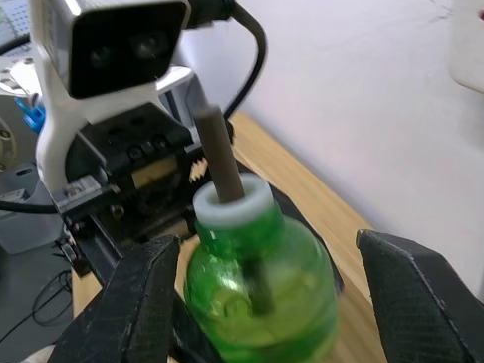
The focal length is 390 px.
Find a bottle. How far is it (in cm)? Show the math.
Location: (260, 294)
Edges: (197, 320), (314, 238)
Size in pixels = sqrt((314 - 197)^2 + (320 - 238)^2) = 143 px
True size: about 4.3 cm
Depth = focal length * true size / size in pixels = 390 * 4.3 / 143 = 11.7 cm
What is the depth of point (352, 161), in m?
0.45
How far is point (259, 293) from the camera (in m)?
0.11
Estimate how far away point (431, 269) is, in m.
0.07
